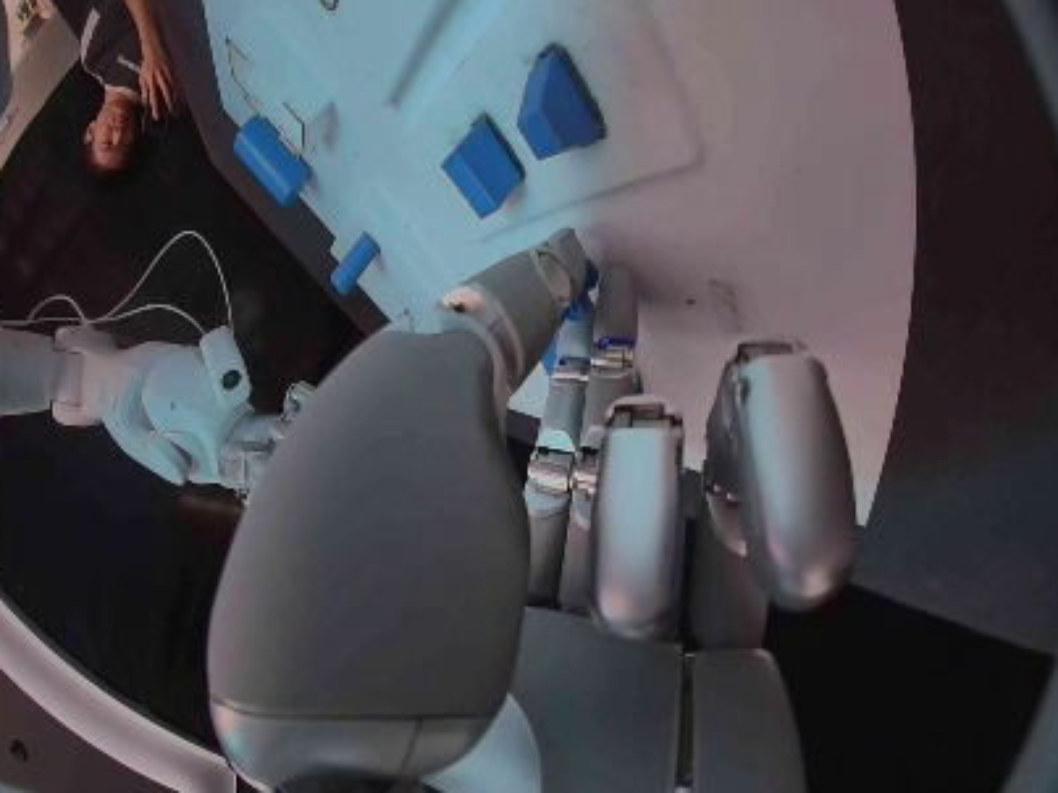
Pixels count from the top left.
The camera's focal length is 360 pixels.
Would the blue cylinder at pixel 366,250 be cut away before the middle if you cropped the photo bit by bit from its left side?
=> yes
If the rule is 'grab the blue block at pixel 484,166 unless it is farther from the camera than the blue cylinder at pixel 366,250', should the blue block at pixel 484,166 be grabbed?
=> yes
Would the blue cylinder at pixel 366,250 lead if the blue block at pixel 484,166 and the blue cylinder at pixel 366,250 got reeled in toward the camera together?
=> no
